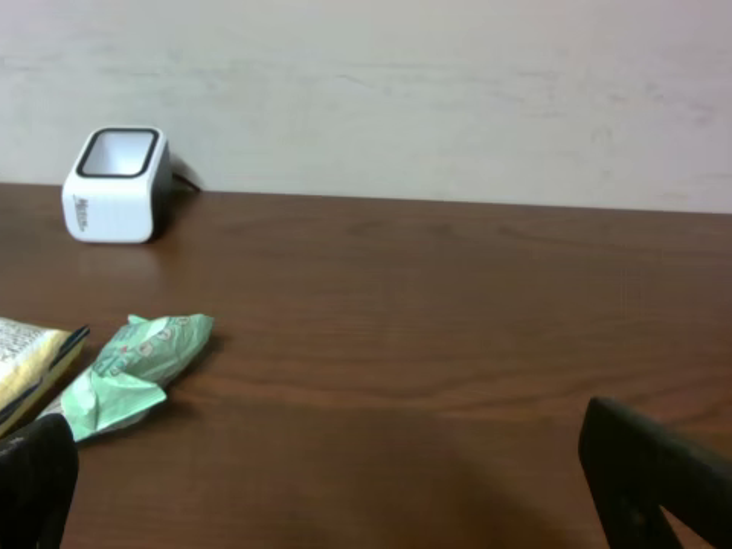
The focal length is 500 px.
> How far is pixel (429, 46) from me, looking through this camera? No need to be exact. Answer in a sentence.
Pixel (429, 46) is at a depth of 51 cm.
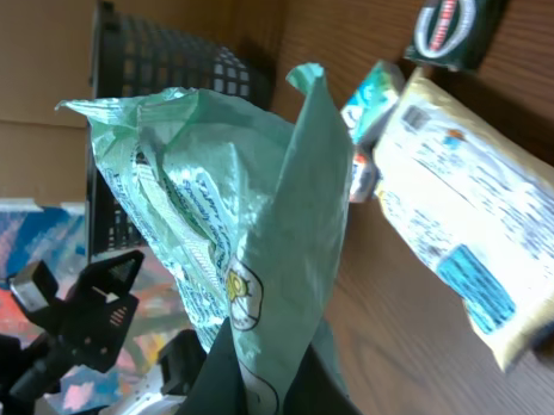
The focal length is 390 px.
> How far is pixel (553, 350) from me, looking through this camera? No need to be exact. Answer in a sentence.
Pixel (553, 350) is at a depth of 27 cm.
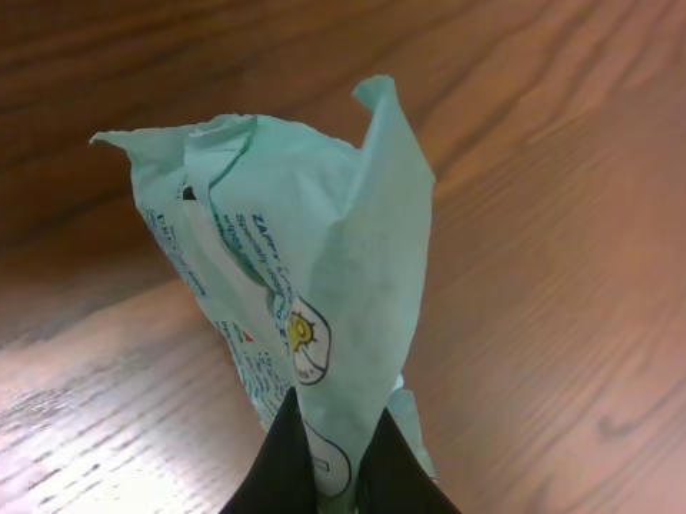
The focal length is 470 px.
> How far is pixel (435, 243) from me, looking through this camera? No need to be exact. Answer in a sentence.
Pixel (435, 243) is at a depth of 19 cm.
